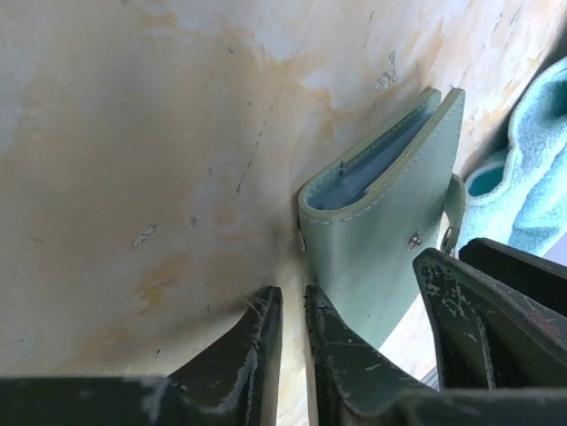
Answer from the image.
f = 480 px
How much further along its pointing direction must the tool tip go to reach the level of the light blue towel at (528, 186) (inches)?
4.6 in forward.
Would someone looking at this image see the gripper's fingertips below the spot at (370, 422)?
No.
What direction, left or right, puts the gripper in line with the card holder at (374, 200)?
That's right.
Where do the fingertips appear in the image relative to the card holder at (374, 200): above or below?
In the image, the fingertips are below the card holder at (374, 200).
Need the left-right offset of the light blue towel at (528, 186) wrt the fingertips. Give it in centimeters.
Best guess: 13.8 cm to the right.
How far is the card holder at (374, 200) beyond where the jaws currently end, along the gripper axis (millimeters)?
Looks like 9 mm.
